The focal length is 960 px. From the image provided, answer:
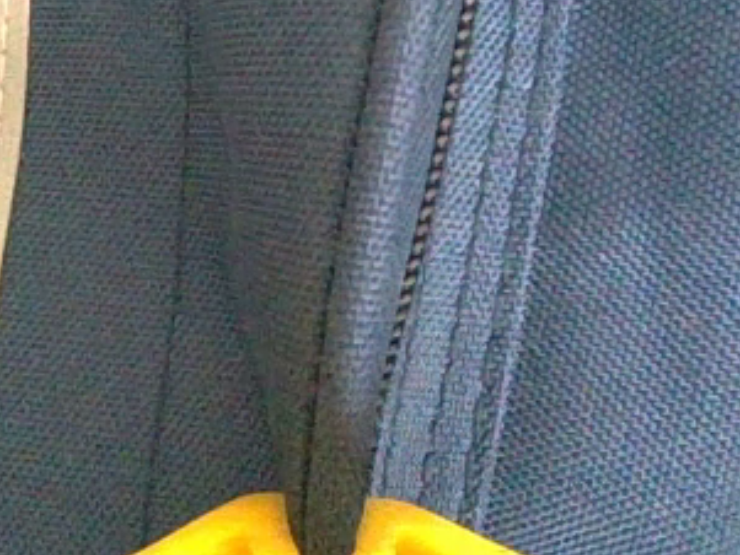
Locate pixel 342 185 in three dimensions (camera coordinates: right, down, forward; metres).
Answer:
(-0.002, -0.008, 0.081)

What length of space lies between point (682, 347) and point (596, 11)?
3.5cm

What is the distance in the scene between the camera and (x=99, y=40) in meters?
0.111

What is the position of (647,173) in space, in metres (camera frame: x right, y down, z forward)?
(0.028, -0.011, 0.099)

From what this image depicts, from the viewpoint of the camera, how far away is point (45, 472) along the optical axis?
0.368ft

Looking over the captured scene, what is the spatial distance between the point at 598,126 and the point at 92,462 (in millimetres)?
69

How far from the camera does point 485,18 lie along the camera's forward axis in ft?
0.271

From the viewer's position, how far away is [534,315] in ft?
0.315

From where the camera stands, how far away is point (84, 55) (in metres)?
0.111

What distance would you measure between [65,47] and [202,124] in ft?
0.068

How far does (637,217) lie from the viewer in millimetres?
99

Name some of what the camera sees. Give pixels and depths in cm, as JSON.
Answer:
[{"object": "zip", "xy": [451, 97], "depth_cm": 8.2}]

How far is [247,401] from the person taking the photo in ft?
0.353

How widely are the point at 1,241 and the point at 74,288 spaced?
1.1cm

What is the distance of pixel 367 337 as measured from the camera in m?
0.081
